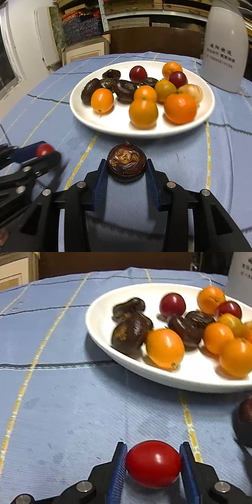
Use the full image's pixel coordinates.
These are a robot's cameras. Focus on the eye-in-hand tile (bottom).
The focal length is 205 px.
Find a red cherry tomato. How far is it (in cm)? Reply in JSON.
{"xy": [153, 463], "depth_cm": 10.3}
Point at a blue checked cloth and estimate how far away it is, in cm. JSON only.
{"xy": [39, 395], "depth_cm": 17.5}
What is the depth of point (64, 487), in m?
0.122
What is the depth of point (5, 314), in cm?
29.9
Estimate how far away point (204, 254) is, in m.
0.888
